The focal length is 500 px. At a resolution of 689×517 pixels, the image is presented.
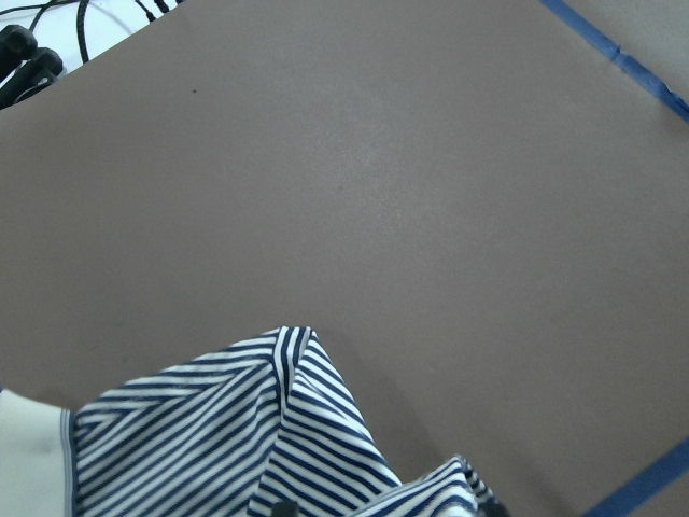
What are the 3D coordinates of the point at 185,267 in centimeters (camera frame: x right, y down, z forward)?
(-9.1, 0.6, 28.2)

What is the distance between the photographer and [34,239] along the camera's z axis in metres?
0.306

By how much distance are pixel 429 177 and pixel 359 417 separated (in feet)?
0.444

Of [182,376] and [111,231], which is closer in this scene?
[182,376]

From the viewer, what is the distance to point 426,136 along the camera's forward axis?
289 mm

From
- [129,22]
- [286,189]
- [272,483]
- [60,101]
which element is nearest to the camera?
[272,483]

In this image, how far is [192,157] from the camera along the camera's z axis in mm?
311

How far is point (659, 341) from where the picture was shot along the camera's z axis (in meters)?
0.228

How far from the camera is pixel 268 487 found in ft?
0.735

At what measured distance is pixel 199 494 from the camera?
23.1cm

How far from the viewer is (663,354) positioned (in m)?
0.226

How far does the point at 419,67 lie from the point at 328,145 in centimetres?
7.6

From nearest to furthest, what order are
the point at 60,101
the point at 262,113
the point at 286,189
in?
1. the point at 286,189
2. the point at 262,113
3. the point at 60,101

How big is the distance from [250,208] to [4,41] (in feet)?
1.061

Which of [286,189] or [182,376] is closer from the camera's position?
[182,376]

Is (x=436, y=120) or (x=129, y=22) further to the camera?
(x=129, y=22)

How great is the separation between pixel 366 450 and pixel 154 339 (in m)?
0.131

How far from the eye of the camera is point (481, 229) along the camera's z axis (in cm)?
26.3

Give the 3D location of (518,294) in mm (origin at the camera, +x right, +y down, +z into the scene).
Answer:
(86, 19, 247)

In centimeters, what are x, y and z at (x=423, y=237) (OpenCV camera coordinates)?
(4.2, -1.0, 26.6)

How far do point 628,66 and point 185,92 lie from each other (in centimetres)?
27.3

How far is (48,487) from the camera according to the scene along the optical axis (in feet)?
0.795

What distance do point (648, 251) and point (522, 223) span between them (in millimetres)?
60
